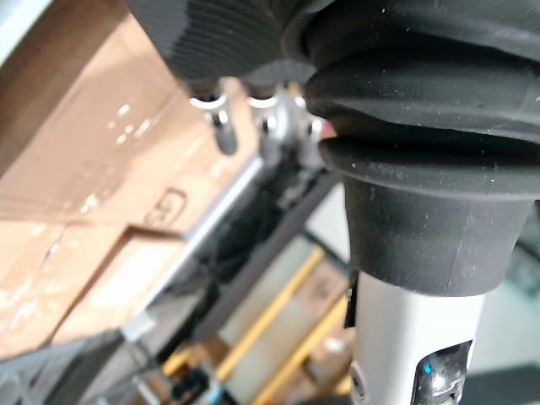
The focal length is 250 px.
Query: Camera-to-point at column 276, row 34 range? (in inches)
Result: 2.8 inches.
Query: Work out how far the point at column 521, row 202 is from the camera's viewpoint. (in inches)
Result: 2.6 inches.
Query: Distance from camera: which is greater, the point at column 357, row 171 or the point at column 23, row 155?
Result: The point at column 23, row 155.
